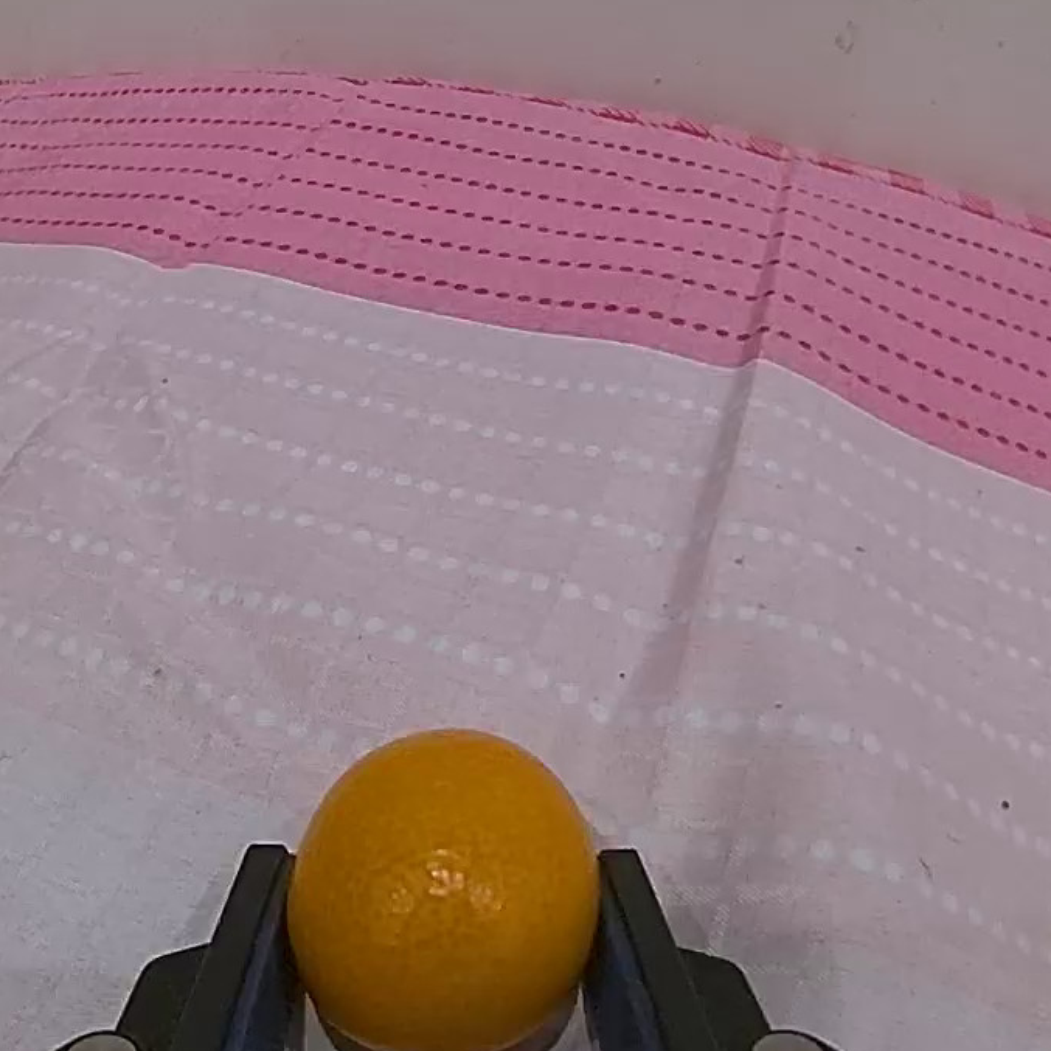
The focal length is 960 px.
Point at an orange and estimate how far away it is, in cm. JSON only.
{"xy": [447, 874], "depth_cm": 9.7}
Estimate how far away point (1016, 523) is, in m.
0.175
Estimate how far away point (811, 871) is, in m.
0.124
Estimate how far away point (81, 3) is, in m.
0.322
